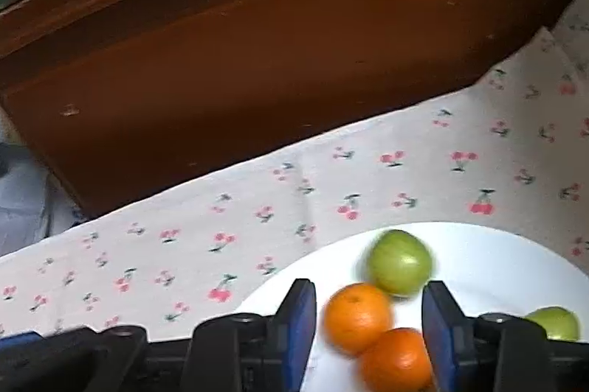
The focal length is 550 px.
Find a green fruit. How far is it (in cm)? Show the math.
Position in the image: (398, 261)
Edge pixels: (383, 289), (417, 238)
Span in pixels = sqrt((417 - 383)**2 + (289 - 238)**2) = 61 px
Real span ~ 2.8 cm
Depth = focal length * real span / span in pixels = 550 * 2.8 / 61 = 25.2 cm
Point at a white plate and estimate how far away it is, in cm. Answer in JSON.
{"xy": [491, 268], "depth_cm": 25.0}
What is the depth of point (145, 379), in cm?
8.5
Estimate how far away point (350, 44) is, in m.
0.351
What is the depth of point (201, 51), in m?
0.352
